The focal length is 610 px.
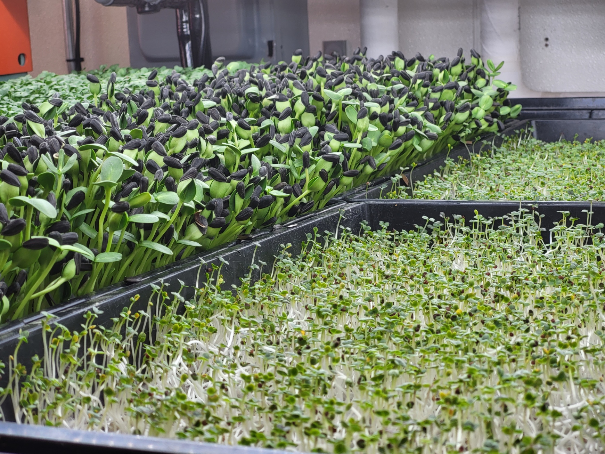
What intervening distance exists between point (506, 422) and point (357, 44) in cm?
397

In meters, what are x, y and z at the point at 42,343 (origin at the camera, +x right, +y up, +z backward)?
(-0.35, -0.16, -0.83)

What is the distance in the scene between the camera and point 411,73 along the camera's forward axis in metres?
2.81

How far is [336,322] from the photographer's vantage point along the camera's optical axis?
3.18 ft

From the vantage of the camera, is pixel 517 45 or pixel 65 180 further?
pixel 517 45

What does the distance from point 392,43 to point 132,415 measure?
3637mm

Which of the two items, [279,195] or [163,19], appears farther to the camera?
[163,19]

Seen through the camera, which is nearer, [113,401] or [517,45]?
[113,401]

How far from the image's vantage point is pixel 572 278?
1103 mm

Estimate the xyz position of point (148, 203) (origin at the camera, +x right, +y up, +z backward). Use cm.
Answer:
(-28, 4, -110)

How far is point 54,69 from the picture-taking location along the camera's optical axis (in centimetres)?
436

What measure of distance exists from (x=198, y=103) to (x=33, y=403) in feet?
4.29

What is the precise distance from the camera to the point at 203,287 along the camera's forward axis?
3.61 ft

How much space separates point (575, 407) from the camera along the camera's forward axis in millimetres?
729

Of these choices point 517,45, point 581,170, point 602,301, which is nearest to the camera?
point 602,301

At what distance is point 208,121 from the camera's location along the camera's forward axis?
160 centimetres

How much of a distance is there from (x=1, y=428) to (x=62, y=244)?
34 cm

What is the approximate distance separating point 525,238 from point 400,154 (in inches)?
27.5

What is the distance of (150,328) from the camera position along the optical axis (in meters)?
0.96

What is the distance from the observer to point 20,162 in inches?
42.4

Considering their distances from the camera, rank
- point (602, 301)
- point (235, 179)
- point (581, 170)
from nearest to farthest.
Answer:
point (602, 301)
point (235, 179)
point (581, 170)

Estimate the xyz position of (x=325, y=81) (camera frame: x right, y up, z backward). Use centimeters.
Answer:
(9, 56, -234)

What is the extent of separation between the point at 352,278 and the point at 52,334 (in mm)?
548
